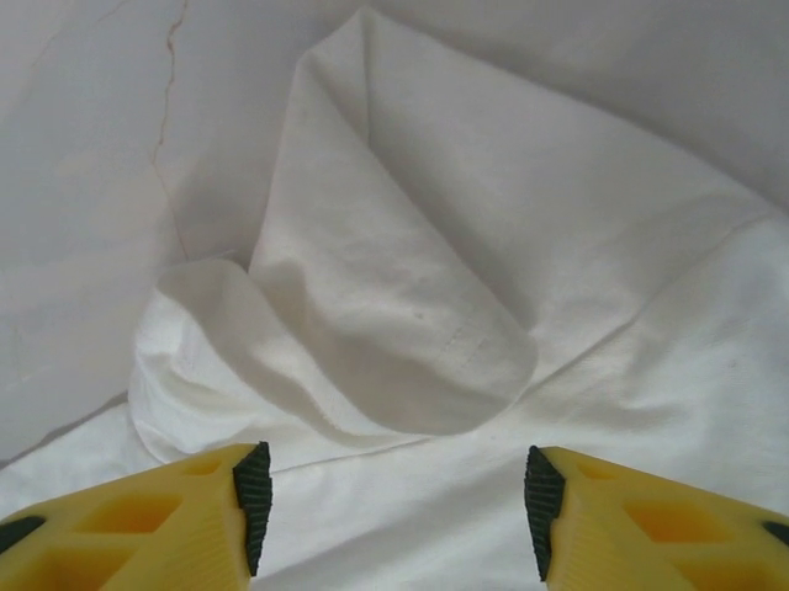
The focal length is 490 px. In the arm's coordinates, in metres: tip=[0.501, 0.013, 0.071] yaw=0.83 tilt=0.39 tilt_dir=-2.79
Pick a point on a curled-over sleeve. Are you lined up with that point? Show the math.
Curled-over sleeve: at (395, 308)
Where the gripper would land: (458, 367)
Offset right in the image: about -0.018 m
Offset up in the image: about 0.016 m
Image right, in the arm's axes = (cos(yaw), sin(yaw)) = (cos(0.83), sin(0.83)) = (0.675, 0.738)
Image up, in the arm's axes = (-sin(yaw), cos(yaw)) = (-0.738, 0.675)
Move = offset right * image right + offset up * image up = -0.018 * (0.675, 0.738) + 0.016 * (-0.738, 0.675) = (-0.024, -0.002) m
Target = tip + move = (0.501, 0.013) + (-0.024, -0.002) = (0.477, 0.011) m
Length of the move = sqrt((-0.024)^2 + (-0.002)^2) = 0.024 m
Lined up (within 0.02 m)? 0.024 >= 0.02, so no
